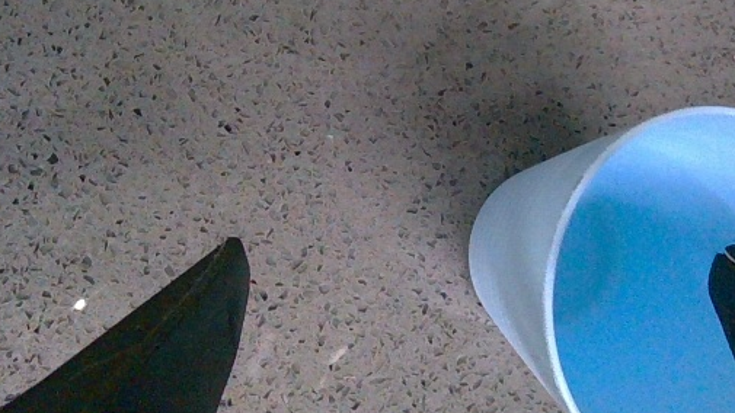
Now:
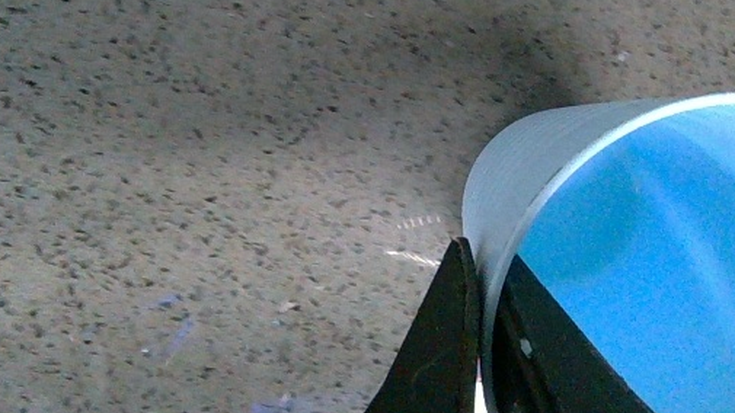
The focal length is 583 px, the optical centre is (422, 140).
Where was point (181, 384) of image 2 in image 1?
out of view
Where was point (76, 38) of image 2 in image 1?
hidden
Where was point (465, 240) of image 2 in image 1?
on the gripper
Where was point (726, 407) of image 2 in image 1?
out of view
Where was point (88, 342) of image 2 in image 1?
out of view
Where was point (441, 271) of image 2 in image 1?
on the gripper
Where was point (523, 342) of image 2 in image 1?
on the gripper
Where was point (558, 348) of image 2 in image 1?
on the gripper
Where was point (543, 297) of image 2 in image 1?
on the gripper
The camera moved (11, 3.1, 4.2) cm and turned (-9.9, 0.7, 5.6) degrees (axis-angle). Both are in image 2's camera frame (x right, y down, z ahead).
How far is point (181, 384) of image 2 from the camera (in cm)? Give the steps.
In image 1: out of view, so can't triangulate
Depth ≈ 15.7 cm
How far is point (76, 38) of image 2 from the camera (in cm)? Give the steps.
In image 1: hidden, so can't triangulate
Depth ≈ 14.9 cm
